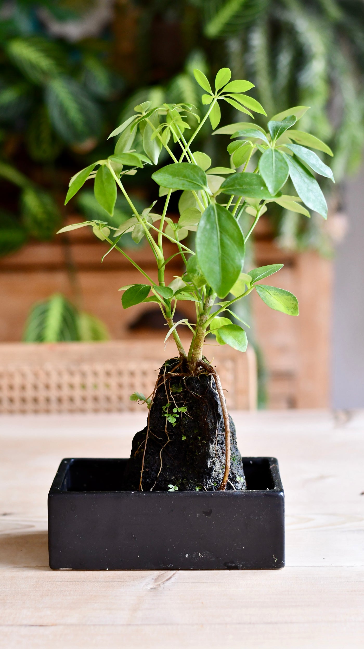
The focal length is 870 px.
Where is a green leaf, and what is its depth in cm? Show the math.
Position in the image: (219, 248)
Opposite edges: (215, 203), (223, 297)
Span in pixels = sqrt((223 - 215)^2 + (297 - 203)^2) = 94 px
Physical span: about 6.6 cm
Distance from the camera = focal length * physical span / span in pixels = 870 * 6.6 / 94 = 61.1 cm
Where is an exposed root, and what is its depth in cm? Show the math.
Position in the image: (225, 421)
Opposite edges: (208, 363), (224, 490)
Span in pixels = sqrt((224 - 208)^2 + (490 - 363)^2) = 128 px
Physical span: about 10.9 cm
Distance from the camera = focal length * physical span / span in pixels = 870 * 10.9 / 128 = 74.1 cm
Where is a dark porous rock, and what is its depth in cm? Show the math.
Position in the image: (184, 437)
Opposite edges: (180, 361), (181, 489)
Span in pixels = sqrt((181 - 180)^2 + (489 - 361)^2) = 128 px
Physical span: about 10.8 cm
Distance from the camera = focal length * physical span / span in pixels = 870 * 10.8 / 128 = 73.4 cm
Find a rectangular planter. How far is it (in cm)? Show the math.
Position in the image: (162, 522)
Opposite edges: (48, 518), (283, 524)
Span in pixels = sqrt((283 - 48)^2 + (524 - 518)^2) = 235 px
Physical span: about 19.3 cm
Distance from the camera = focal length * physical span / span in pixels = 870 * 19.3 / 235 = 71.5 cm
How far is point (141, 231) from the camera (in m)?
0.710
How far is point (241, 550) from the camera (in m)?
0.718
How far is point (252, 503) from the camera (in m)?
0.705
